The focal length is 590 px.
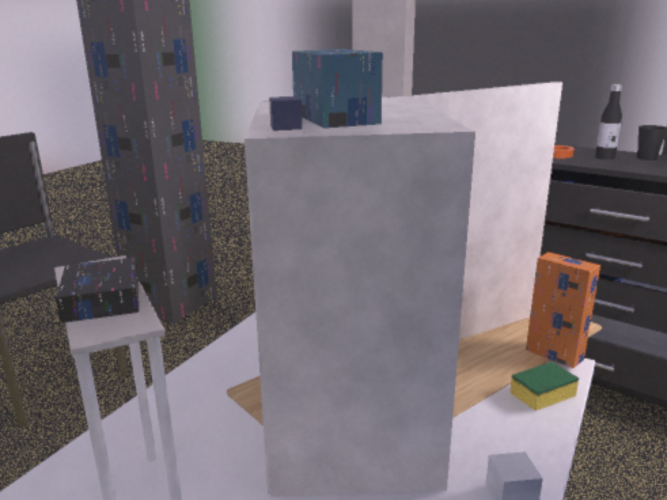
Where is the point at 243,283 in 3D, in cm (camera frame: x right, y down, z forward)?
(-44.5, 16.6, 291.0)

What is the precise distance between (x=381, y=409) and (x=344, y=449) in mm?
71

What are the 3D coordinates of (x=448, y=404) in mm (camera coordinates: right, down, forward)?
(137, 184, 707)

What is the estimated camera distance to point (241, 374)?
1.013 meters

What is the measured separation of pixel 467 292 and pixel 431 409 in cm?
41.4

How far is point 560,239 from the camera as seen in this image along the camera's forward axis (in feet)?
6.148

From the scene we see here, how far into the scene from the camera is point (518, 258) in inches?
44.36

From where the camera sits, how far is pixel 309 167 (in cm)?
59.6

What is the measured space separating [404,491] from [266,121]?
490 mm

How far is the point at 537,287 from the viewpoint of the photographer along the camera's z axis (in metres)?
1.033

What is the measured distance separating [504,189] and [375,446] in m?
0.538

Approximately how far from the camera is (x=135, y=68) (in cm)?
215.0

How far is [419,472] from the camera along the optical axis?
740 millimetres

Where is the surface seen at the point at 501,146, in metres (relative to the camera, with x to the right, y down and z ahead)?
(0.283, -0.175, 1.017)

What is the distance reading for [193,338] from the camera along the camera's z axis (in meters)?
2.382

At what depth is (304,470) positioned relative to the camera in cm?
72.9
